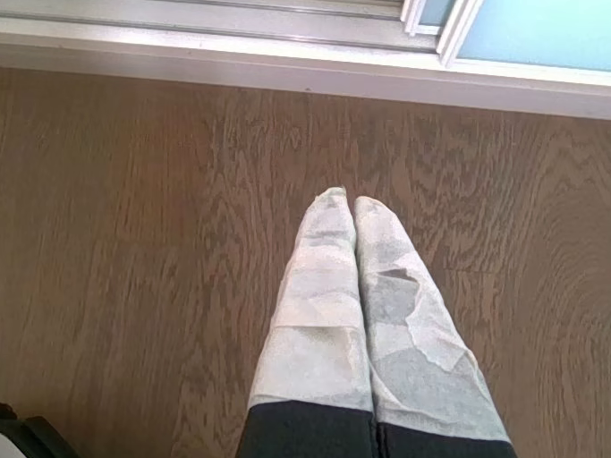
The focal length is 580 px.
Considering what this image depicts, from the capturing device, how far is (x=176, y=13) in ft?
2.30

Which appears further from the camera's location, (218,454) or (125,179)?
(125,179)

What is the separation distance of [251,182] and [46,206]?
25.4 cm

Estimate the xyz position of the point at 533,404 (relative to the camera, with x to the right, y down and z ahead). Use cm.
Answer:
(26.3, 20.3, 66.2)

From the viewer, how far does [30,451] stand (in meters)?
0.40

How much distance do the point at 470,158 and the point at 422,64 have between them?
0.440 ft

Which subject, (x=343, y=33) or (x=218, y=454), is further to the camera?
(x=343, y=33)

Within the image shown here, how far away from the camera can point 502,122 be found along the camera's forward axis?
75.1cm

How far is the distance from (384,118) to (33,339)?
50.5 centimetres

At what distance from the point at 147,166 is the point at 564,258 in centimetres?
52.8

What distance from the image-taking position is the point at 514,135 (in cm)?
74.7

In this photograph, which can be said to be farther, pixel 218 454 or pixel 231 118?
pixel 231 118

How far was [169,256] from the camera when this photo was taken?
0.69 m

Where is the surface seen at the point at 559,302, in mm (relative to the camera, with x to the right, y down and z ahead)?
(305, 89, 695)

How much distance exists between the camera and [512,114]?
754 mm

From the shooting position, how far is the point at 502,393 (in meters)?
0.66

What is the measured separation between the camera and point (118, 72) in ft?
2.44

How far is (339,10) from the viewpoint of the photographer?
2.327 feet

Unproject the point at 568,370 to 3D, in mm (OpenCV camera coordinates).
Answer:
(308, 166, 674)

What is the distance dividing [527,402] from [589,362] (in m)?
0.09

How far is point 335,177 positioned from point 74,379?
39.1 centimetres
